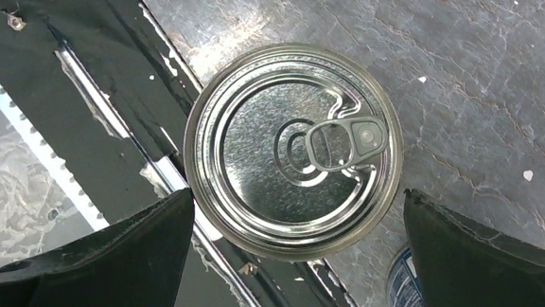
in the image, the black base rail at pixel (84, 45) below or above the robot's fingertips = Above.
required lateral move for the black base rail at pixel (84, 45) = Left.
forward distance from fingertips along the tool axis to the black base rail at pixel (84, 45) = 5.3 in.
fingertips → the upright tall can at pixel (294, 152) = 0.8 in.
